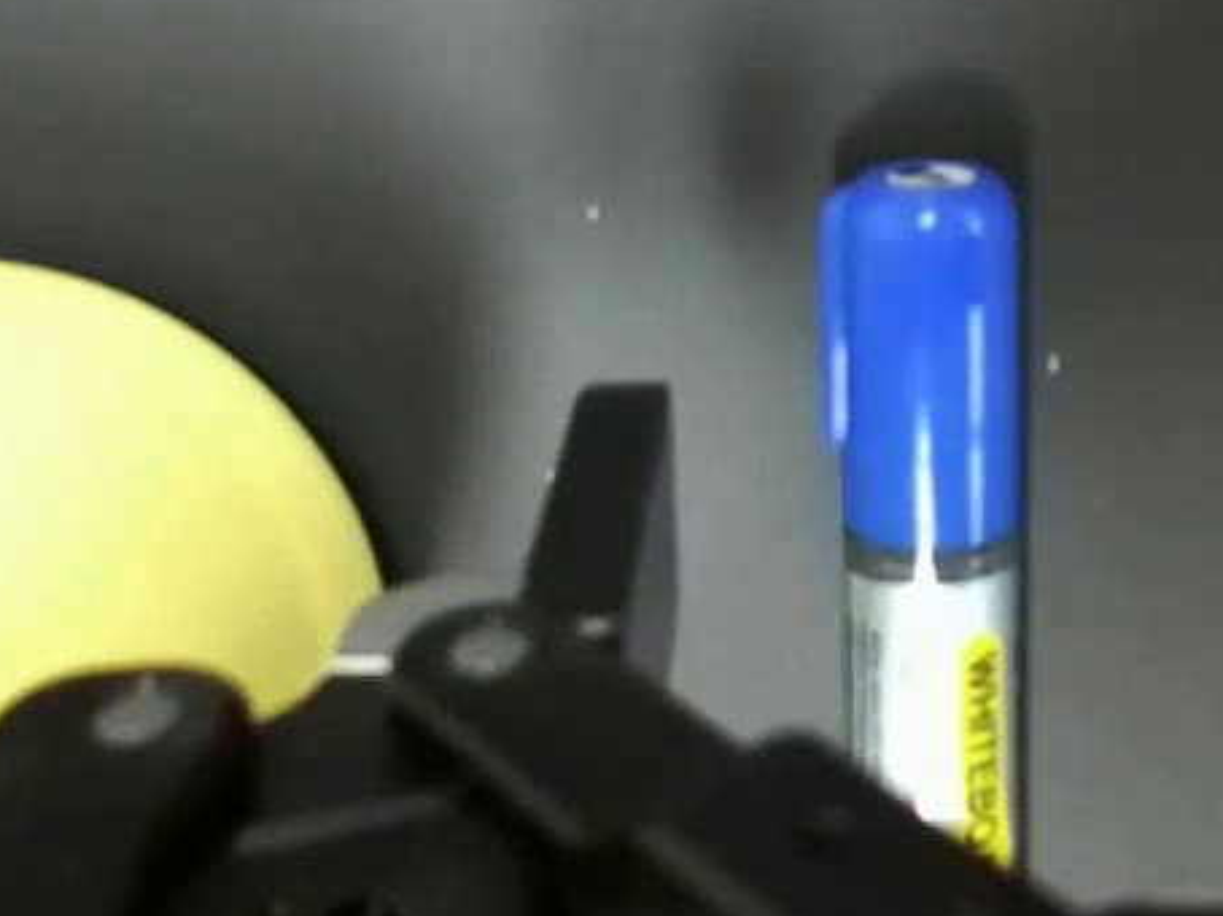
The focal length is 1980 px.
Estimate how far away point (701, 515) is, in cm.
21.2
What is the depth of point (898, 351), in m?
0.190
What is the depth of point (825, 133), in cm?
20.0
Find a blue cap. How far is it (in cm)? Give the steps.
Pixel: (925, 235)
Opposite edges: (921, 162), (921, 556)
Size in pixels = 556 − 162 = 394 px
True size ≈ 3.9 cm
Depth = focal length × true size / size in pixels = 1980 × 3.9 / 394 = 19.6 cm
